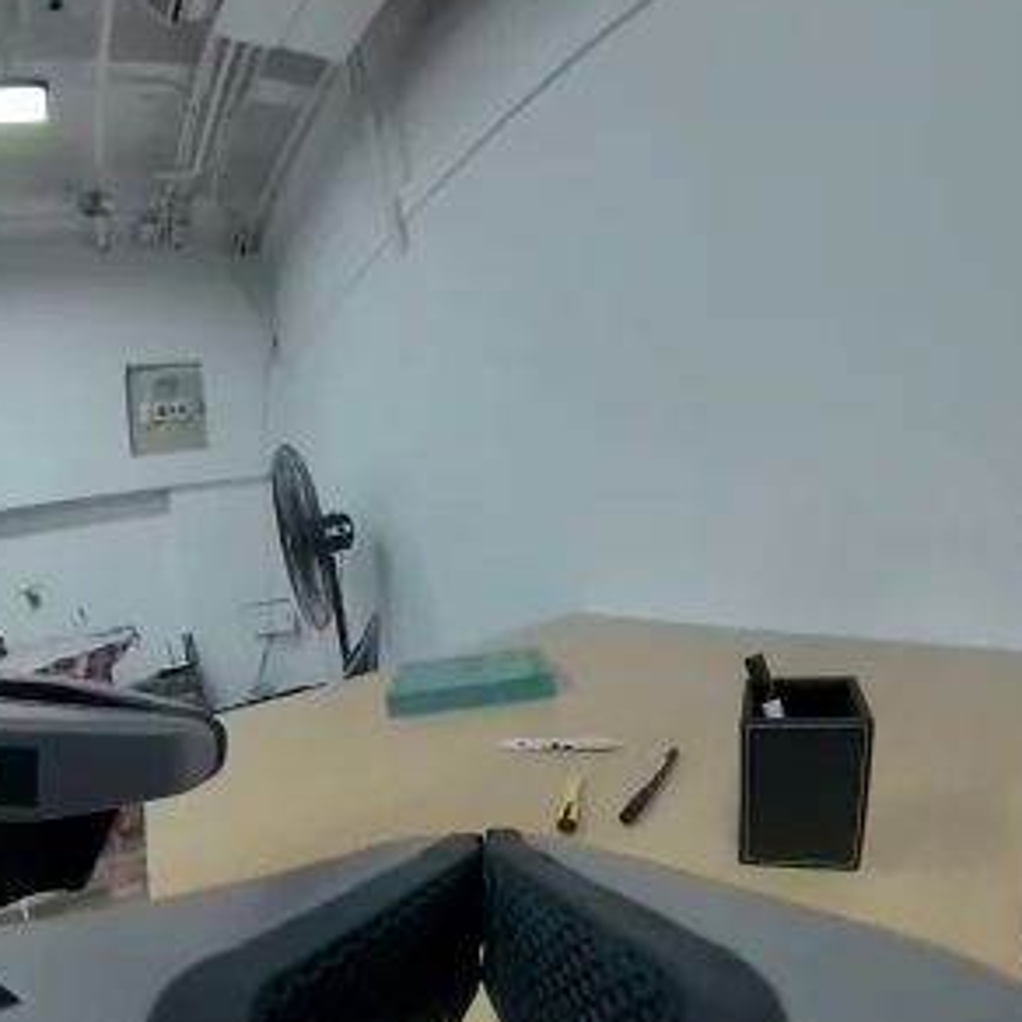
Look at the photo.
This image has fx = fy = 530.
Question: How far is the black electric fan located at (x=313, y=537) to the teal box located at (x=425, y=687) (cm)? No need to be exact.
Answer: 133 cm

